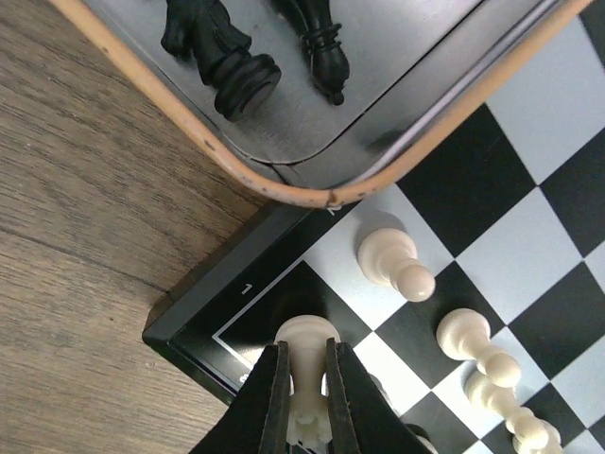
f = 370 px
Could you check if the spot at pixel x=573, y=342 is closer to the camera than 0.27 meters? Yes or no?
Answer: Yes.
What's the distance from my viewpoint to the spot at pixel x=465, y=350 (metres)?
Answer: Approximately 0.105 meters.
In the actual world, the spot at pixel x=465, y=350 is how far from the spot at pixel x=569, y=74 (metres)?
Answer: Approximately 0.080 meters.
